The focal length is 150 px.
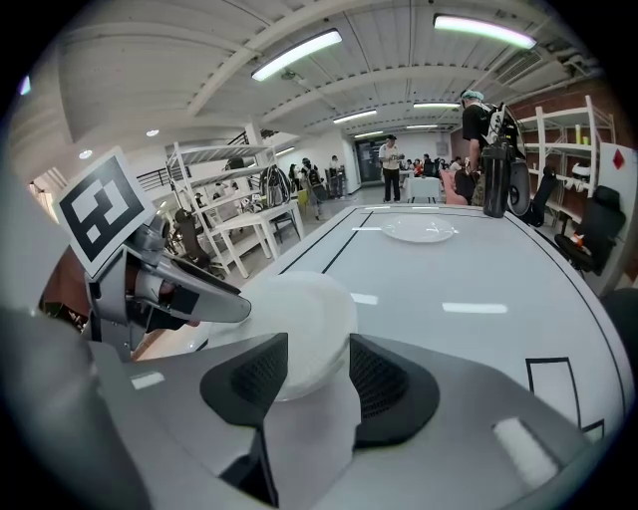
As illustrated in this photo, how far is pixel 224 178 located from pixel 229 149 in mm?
510

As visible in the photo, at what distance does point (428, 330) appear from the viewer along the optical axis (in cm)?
11.4

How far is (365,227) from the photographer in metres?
0.363

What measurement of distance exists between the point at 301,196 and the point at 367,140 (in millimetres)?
4213

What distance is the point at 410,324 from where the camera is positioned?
125mm

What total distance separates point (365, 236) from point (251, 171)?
2.948 meters

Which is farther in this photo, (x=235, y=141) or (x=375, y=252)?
(x=235, y=141)

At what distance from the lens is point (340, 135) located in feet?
14.959

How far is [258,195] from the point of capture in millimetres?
1359

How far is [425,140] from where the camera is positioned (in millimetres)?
4428

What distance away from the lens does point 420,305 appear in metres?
0.140

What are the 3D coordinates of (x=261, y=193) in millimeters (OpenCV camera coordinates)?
(-569, -651, 1374)

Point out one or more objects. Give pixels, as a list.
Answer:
- plate [298, 323]

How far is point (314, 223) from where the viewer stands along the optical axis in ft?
11.069

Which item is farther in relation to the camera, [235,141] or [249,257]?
[235,141]

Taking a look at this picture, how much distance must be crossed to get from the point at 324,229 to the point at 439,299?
32.2cm

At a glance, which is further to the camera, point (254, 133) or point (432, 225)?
point (254, 133)

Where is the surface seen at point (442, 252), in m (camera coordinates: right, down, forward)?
(0.198, -0.011, 0.203)
